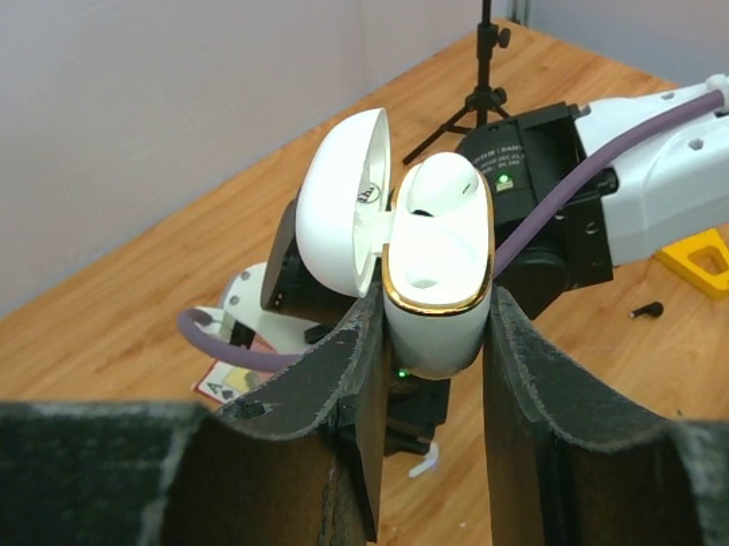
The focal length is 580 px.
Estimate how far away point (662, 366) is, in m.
0.519
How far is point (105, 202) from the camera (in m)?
0.599
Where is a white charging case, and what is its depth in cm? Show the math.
Location: (428, 236)
Edges: (320, 145), (486, 317)
Size in pixels = sqrt((486 - 320)^2 + (317 - 145)^2) = 239 px
Actual size ≈ 4.8 cm
Distance = focal length * actual size / size in pixels = 580 * 4.8 / 239 = 11.6 cm
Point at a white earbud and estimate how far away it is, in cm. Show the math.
Location: (444, 186)
Edges: (405, 203), (473, 166)
Size in pixels = sqrt((473 - 405)^2 + (203 - 166)^2) = 77 px
Actual size ≈ 1.8 cm
Distance = focal length * actual size / size in pixels = 580 * 1.8 / 77 = 13.6 cm
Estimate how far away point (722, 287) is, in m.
0.560
